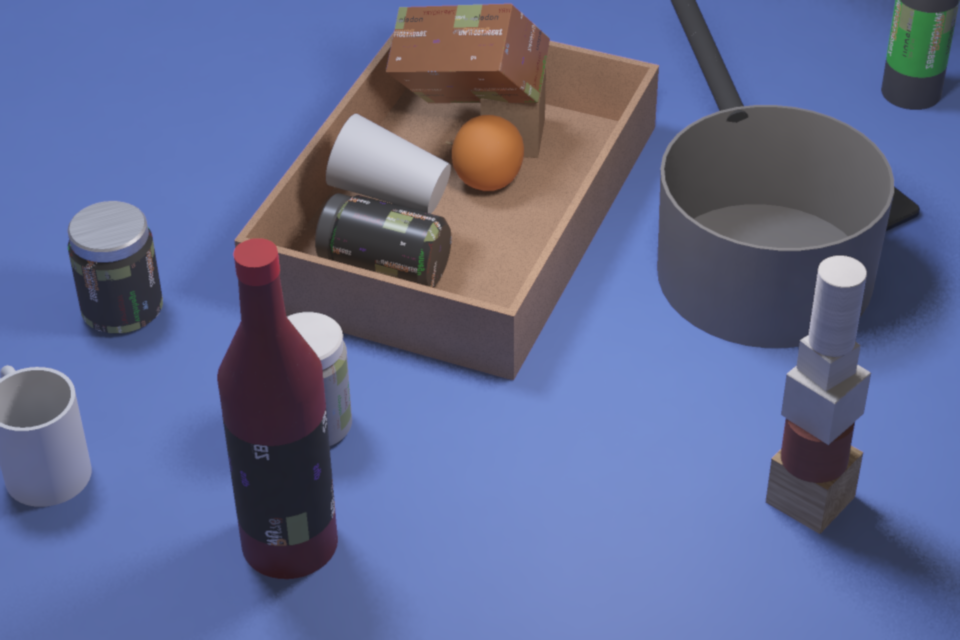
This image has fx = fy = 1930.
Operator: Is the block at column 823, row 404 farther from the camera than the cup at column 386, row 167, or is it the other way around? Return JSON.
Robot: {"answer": "cup"}
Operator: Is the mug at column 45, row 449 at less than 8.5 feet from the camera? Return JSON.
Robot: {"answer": true}
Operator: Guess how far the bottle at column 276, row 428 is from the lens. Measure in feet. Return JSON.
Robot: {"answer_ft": 4.5}
